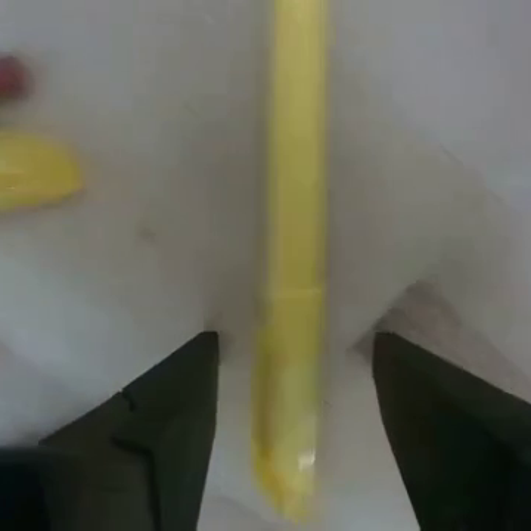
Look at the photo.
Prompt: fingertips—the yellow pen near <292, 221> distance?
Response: 3.0 cm

